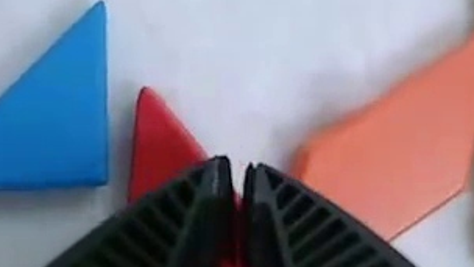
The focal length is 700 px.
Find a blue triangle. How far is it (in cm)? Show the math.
Position in the image: (41, 136)
Edges: (1, 94), (89, 185)
Span in the image = √((89 − 1)² + (185 − 94)²) = 127 px
Physical span ≈ 2.2 cm
Depth = focal length × physical span ÷ span in the image = 700 × 2.2 ÷ 127 = 12.1 cm
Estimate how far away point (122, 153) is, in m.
0.137
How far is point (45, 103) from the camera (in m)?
0.126
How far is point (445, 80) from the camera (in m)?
0.142
